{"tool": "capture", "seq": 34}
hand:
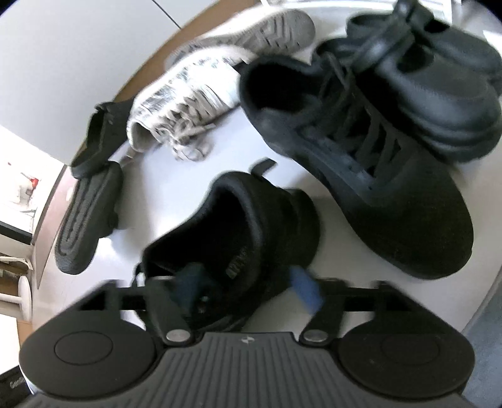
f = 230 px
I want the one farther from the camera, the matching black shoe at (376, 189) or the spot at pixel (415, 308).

the matching black shoe at (376, 189)

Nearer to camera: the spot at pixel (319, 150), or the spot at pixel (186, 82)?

the spot at pixel (319, 150)

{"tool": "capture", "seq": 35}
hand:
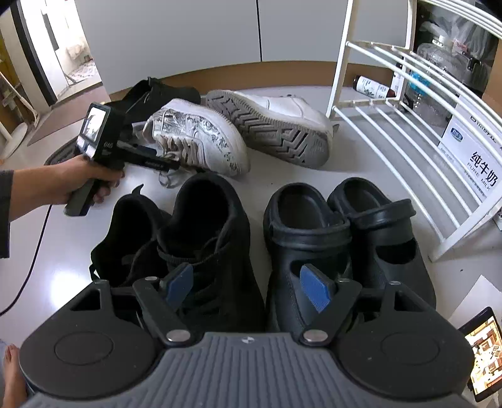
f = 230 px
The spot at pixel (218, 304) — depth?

approximately 24.1cm

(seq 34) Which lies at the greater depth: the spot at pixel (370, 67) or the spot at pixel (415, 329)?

the spot at pixel (370, 67)

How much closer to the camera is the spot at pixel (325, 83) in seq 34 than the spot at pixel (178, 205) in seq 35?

13.7cm

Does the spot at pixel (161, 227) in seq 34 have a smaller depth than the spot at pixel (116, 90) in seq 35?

yep

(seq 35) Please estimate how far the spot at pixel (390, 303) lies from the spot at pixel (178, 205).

approximately 28.1cm

